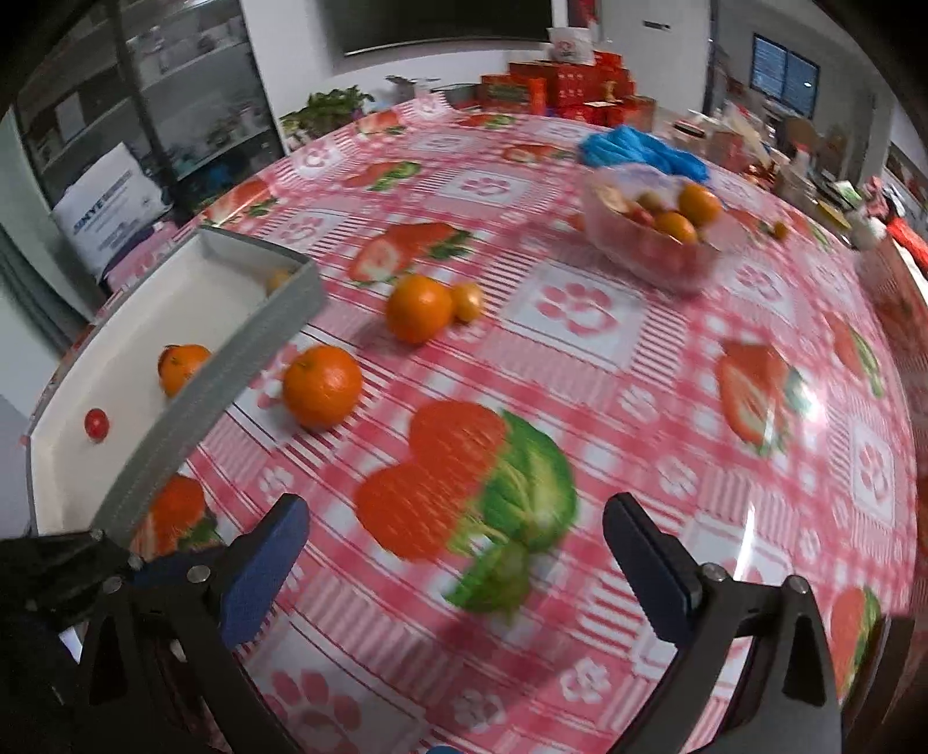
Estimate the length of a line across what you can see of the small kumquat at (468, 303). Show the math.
Real span ≈ 2.2 cm
Opposite edges: (465, 282), (471, 322)
Span in the image = √((471 − 465)² + (322 − 282)²) = 40 px
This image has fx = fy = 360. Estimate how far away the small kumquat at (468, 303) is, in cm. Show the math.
Distance from the camera = focal length × real span / span in the image = 360 × 2.2 / 40 = 19.8 cm
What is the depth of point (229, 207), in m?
0.292
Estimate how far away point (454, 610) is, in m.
0.115
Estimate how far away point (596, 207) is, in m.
0.182
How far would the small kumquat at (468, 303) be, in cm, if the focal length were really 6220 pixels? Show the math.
Distance from the camera = focal length × real span / span in the image = 6220 × 2.2 / 40 = 342.1 cm
